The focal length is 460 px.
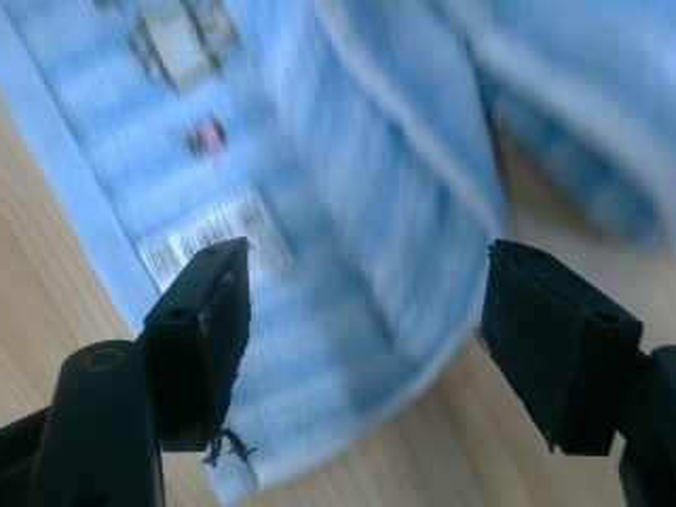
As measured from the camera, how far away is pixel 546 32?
0.12 meters

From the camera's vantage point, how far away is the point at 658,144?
12.5 centimetres

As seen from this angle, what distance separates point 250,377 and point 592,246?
0.11 metres

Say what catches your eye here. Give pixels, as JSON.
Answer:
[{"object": "white label", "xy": [214, 239]}]

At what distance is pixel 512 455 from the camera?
5.74 inches

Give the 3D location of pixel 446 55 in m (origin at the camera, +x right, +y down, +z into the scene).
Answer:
(0.030, -0.055, 0.129)

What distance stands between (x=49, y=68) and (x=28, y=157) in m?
0.03

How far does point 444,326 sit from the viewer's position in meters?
0.14

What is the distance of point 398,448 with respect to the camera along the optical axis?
0.15 m

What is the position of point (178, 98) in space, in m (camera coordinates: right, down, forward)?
(-0.047, -0.046, 0.133)

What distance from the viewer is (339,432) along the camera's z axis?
0.476 feet

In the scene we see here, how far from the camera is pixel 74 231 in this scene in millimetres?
138

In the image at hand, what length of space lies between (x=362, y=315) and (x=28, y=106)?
0.390ft

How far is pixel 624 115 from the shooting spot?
12.4cm
